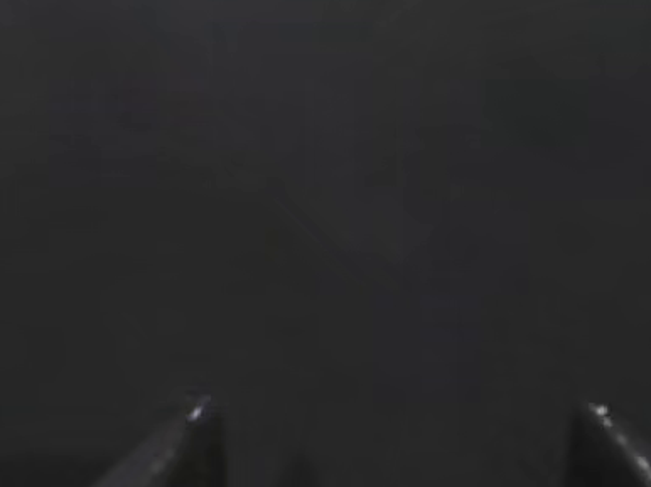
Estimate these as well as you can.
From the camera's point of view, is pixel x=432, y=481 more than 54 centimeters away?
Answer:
no
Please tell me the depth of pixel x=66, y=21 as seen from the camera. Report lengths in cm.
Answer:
roughly 39.2 centimeters
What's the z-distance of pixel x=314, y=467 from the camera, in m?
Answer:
roughly 0.274 meters
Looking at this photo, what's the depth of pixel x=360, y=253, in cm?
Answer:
roughly 31.7 centimeters
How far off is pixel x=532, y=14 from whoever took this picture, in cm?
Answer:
roughly 38.0 centimeters
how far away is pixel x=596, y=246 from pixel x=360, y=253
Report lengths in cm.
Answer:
roughly 9.0 centimeters
